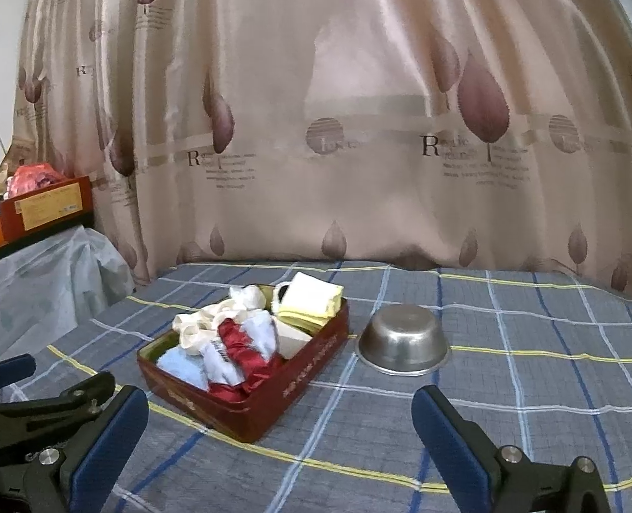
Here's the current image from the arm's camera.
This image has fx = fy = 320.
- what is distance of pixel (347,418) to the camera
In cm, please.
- 26.7 cm.
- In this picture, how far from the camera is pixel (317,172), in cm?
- 61.8 cm.
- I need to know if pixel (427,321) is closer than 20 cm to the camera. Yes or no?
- No.
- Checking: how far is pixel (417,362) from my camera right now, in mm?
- 344 mm.
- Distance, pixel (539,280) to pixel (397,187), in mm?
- 347 mm.
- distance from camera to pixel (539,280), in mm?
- 523 mm.
